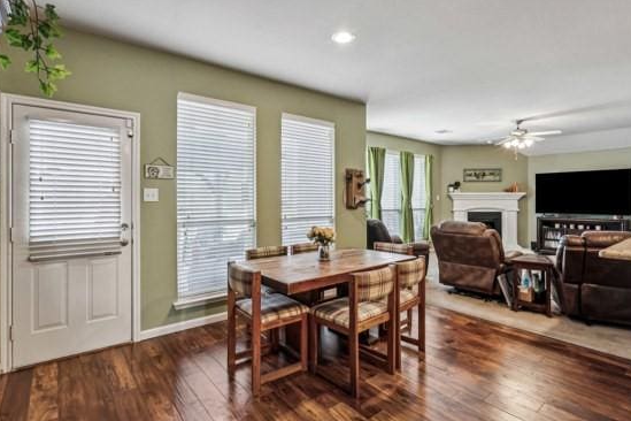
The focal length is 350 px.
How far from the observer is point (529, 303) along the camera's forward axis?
3962mm

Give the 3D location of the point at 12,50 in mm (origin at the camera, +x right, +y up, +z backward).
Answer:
(-2298, 1214, -2574)

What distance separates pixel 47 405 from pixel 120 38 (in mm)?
2878

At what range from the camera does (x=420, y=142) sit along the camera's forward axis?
8261 millimetres

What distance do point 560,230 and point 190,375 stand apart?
26.9 feet

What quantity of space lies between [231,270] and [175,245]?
1.16 meters

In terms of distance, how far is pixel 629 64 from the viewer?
12.0 feet

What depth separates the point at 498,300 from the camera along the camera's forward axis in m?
4.37

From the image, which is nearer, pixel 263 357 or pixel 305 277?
pixel 305 277

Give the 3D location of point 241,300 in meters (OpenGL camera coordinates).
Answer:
(-0.57, -0.70, -2.68)

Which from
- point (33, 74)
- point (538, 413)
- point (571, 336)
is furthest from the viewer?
point (571, 336)

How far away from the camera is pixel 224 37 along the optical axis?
3034 millimetres

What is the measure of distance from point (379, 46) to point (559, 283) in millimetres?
3118

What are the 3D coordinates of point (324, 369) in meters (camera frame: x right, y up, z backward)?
(0.07, -1.21, -2.63)

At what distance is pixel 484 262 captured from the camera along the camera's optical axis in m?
4.26

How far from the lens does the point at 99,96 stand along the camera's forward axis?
2.96m

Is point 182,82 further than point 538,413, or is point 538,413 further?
point 182,82

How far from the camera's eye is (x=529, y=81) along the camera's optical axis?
164 inches

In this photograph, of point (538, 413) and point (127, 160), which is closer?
point (538, 413)

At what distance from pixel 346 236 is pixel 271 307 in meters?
2.53

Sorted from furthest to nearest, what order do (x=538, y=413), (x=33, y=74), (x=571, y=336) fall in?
(x=571, y=336) → (x=33, y=74) → (x=538, y=413)

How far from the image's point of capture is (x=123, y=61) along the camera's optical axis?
10.1ft

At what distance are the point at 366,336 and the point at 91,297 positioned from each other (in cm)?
242
